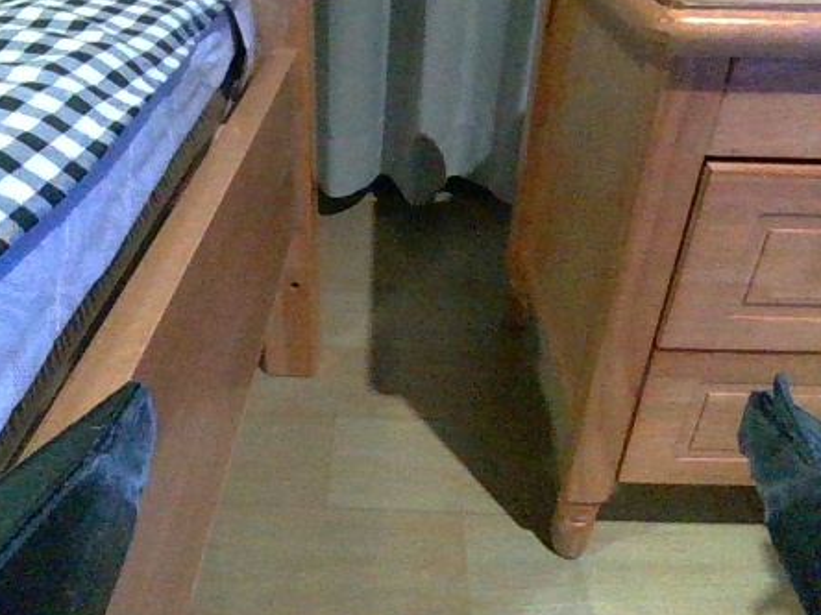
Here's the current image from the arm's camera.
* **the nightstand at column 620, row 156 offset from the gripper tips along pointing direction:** 0.379 meters
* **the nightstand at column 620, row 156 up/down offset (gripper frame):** down 0.115 meters
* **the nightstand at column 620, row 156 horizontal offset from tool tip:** right 0.152 meters
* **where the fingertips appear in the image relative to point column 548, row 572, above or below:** above
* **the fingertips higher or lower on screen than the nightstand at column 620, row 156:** lower
